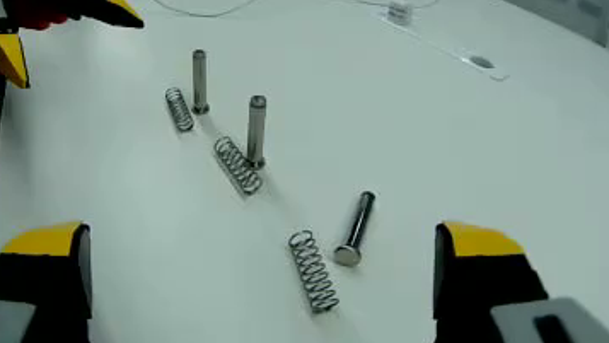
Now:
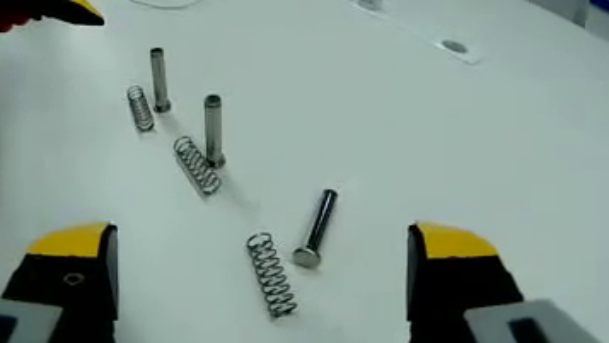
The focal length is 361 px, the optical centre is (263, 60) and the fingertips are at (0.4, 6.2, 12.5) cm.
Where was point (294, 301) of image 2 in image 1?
[335, 297]
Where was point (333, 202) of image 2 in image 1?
[371, 204]
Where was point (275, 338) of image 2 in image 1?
[315, 335]
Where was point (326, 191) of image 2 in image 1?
[364, 193]
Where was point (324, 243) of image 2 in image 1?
[364, 242]
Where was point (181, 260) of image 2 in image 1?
[221, 256]
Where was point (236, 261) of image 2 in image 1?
[276, 259]
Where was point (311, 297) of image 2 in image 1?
[350, 294]
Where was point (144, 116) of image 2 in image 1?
[183, 117]
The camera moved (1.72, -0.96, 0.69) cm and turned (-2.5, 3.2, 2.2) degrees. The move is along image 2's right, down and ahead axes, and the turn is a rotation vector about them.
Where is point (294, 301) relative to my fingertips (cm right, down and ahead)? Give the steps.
Match in image 1: (335, 297)
Lens distortion: large, but it has little effect on this depth
Corrected for the turn = (335, 297) rotated by (2.5, -3.2, -2.2) degrees = (321, 270)
Shift in y = 270 - 301 = -31 px
Pixels from centre = 270 - 60 = 210 px
Depth = (focal length * move down - pixels from centre * move ahead) / shift = (361 * (-0.96) - 210 * 0.69) / (-31) = (-346.56 - 144.9) / (-31) = -491.46 / (-31) = 15.9 cm
Right of the camera: about 1.6 cm
Down from the camera: about 12.7 cm
Offset = (right, down, depth) - fingertips = (1.6, 12.7, 15.9) - (0.4, 6.2, 12.5) = (1.2, 6.5, 3.4) cm
Between the fingers? no
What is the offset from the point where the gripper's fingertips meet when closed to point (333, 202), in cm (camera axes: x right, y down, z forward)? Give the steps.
Match in image 1: (371, 204)
Lens distortion: too large to triangulate
Depth: about 22.6 cm
Right of the camera: about 4.7 cm
Down from the camera: about 9.6 cm
Offset = (right, down, depth) - fingertips = (4.7, 9.6, 22.6) - (0.4, 6.2, 12.5) = (4.3, 3.4, 10.1) cm
Between the fingers? no
